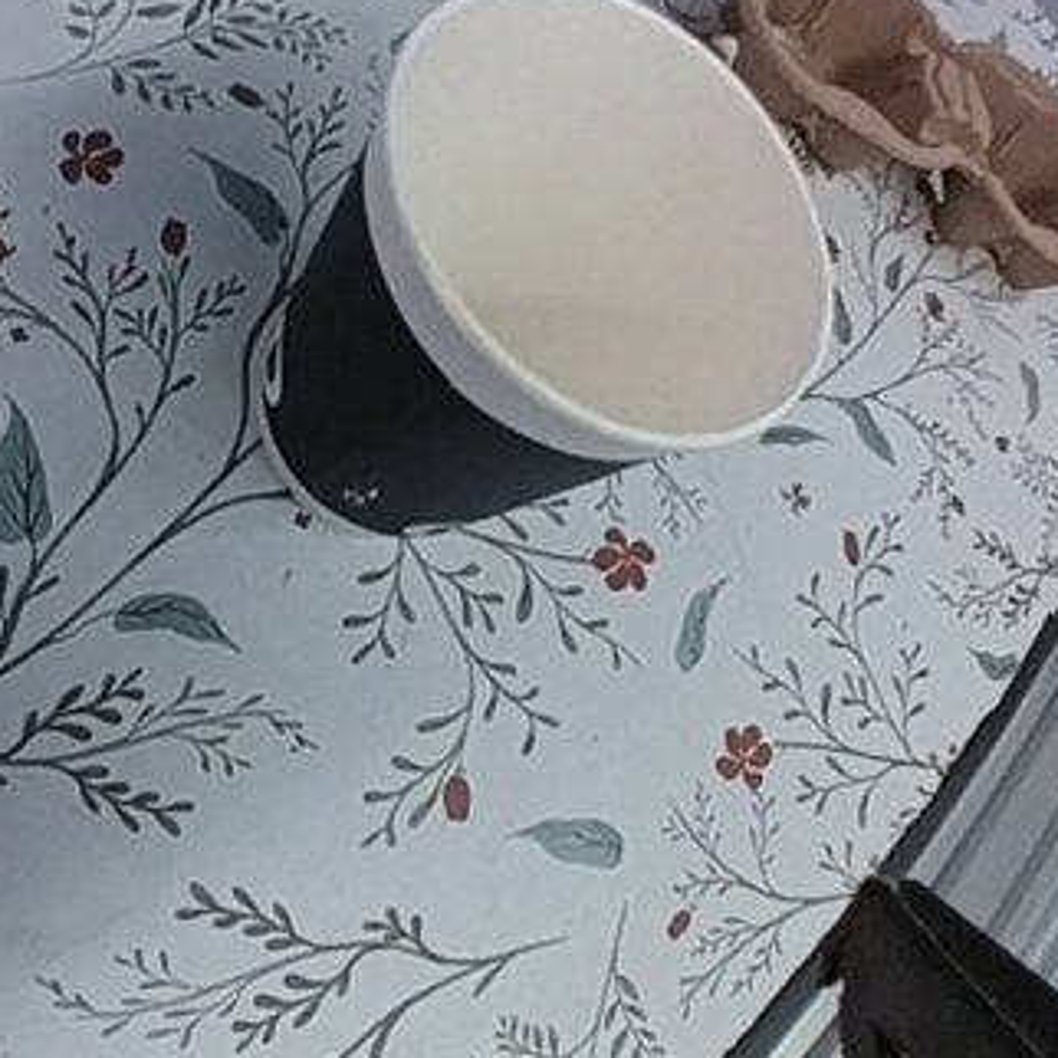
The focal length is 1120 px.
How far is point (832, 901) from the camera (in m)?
0.272
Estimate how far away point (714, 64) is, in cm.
19.9
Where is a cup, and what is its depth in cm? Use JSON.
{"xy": [563, 280], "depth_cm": 23.3}
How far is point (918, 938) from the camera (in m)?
0.079
